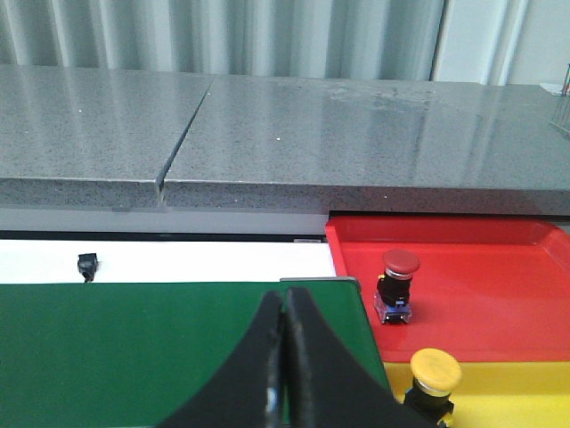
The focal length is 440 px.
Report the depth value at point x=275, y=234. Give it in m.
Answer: 0.62 m
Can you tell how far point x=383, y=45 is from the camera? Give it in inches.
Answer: 43 in
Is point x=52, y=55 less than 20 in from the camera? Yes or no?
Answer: no
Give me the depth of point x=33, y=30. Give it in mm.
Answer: 1072 mm
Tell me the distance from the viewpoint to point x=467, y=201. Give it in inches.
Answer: 23 in
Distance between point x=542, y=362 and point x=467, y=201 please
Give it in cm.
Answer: 23 cm
